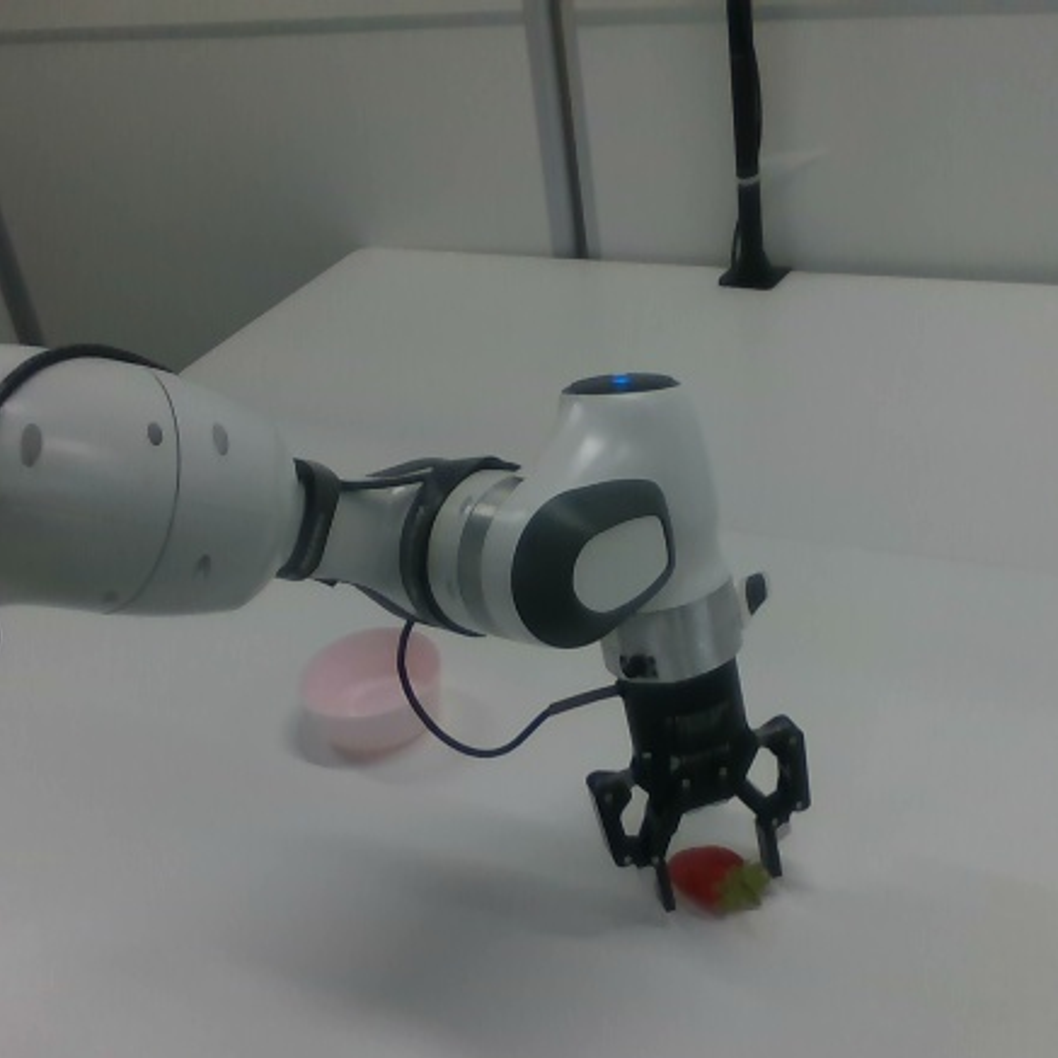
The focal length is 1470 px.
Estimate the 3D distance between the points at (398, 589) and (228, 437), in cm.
23.7
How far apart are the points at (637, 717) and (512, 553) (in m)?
0.181
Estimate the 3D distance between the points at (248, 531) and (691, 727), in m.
0.354
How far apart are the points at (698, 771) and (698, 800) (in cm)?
2.1
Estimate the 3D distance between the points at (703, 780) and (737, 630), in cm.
10.6
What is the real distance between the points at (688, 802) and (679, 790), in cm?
1.9
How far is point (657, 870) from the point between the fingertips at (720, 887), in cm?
5.2
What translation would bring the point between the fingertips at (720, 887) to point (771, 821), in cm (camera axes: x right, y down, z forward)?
3.0, -4.7, -2.2
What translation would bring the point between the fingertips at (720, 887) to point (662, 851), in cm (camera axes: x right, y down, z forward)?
-4.1, -3.0, -3.3
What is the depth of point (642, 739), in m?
0.910
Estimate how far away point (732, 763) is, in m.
0.934
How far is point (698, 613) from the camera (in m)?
0.860
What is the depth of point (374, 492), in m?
0.837
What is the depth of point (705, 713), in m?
0.889
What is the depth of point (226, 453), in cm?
62.3
